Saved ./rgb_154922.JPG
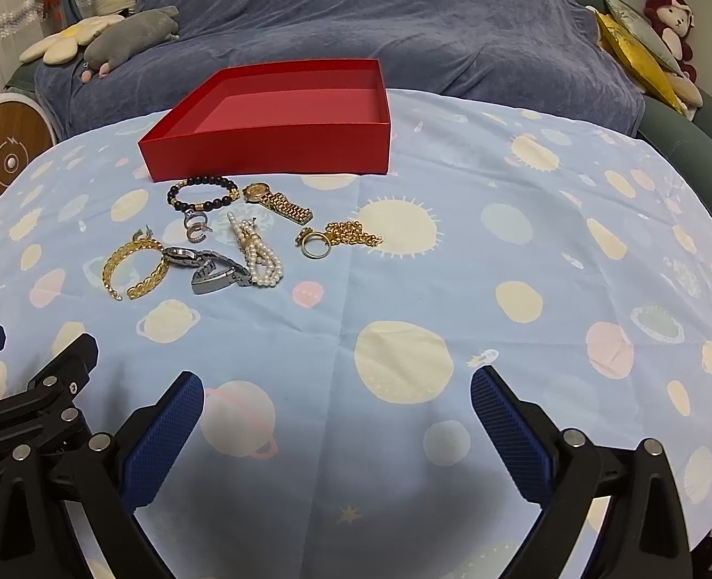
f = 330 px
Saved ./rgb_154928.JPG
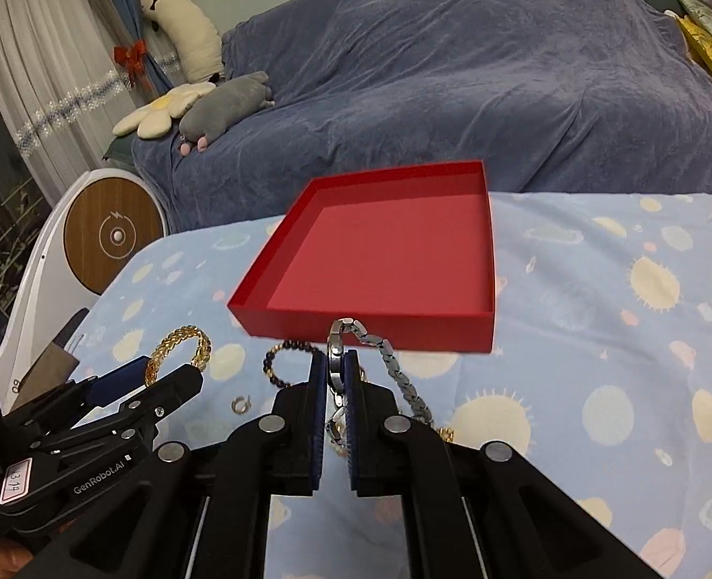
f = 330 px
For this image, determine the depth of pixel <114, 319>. 0.442 m
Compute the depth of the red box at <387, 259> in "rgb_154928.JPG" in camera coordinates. 0.362 m
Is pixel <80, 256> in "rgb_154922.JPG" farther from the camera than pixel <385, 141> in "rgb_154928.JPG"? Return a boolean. false
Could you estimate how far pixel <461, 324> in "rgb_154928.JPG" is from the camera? 0.228 m
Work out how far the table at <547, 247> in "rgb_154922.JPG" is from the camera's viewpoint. 0.231 m
